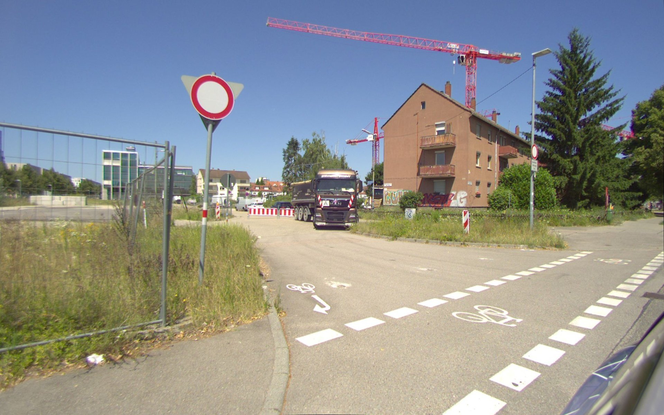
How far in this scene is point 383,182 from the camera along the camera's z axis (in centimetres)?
3772

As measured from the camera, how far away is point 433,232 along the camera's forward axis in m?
13.6

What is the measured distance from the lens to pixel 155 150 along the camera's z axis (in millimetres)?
47249

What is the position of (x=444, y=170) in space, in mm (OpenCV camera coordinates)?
(10871, -2958, 31923)

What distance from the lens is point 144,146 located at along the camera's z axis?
3488 millimetres

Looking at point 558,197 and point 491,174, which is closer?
point 558,197

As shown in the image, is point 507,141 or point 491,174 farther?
point 507,141

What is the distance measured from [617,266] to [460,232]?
5.35 metres

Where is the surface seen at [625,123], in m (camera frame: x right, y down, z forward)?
(28.75, -7.47, 33.18)

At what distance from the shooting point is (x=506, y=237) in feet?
40.2

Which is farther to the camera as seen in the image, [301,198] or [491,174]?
[491,174]

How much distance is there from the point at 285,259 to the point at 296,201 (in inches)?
742

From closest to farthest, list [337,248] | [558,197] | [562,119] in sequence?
[337,248], [558,197], [562,119]

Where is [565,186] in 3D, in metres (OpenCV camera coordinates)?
(23.69, -1.59, 34.11)

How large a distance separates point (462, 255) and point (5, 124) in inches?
403

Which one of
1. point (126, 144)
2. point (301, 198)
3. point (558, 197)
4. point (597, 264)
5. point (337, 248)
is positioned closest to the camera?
point (126, 144)

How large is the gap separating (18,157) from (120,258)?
2413mm

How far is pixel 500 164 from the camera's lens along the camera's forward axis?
38441 millimetres

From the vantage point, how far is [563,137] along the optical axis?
1323 inches

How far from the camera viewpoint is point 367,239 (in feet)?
47.5

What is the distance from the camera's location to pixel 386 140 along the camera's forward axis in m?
37.5

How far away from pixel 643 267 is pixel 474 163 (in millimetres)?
26080

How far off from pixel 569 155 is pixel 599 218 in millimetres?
15491
